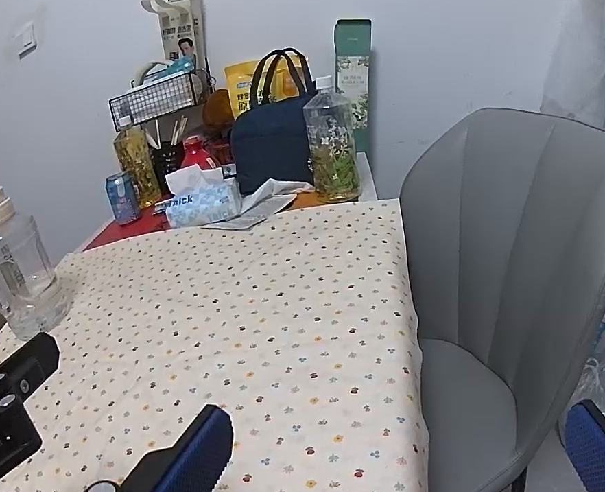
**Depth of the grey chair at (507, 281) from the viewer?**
Approx. 65.8 cm.

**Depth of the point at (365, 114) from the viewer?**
Approx. 105.9 cm.

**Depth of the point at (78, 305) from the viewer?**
Approx. 62.8 cm.

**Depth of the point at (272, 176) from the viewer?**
Approx. 85.9 cm.

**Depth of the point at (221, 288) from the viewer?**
Approx. 57.5 cm.

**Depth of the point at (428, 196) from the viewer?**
Approx. 76.3 cm.

